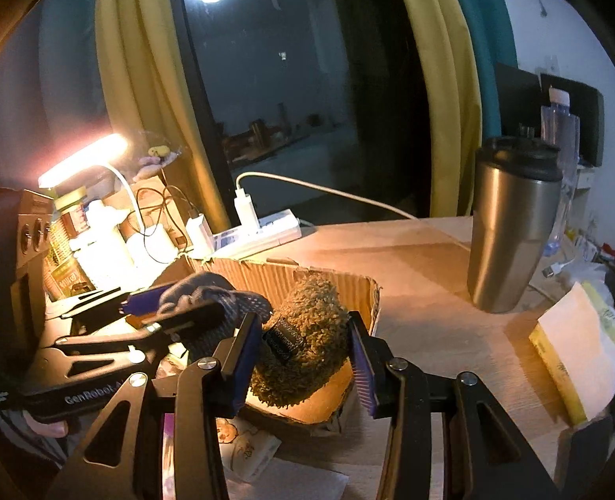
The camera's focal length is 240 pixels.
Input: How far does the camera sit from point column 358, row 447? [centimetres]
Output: Point column 358, row 447 sits about 13.8 centimetres away.
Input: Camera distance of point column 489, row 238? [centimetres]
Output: That's 17.1 centimetres.
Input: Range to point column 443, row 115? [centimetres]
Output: Approximately 55.9 centimetres.
